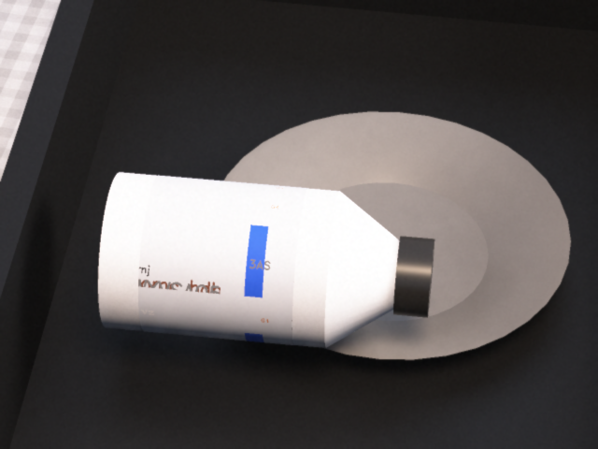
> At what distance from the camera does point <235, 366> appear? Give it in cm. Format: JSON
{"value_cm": 82.6}
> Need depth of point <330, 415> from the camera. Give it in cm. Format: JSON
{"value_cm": 80.9}
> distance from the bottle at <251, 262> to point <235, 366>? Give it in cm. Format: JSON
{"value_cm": 6.8}
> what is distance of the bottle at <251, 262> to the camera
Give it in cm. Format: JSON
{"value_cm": 77.3}
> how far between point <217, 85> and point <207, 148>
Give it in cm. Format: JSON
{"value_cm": 4.3}
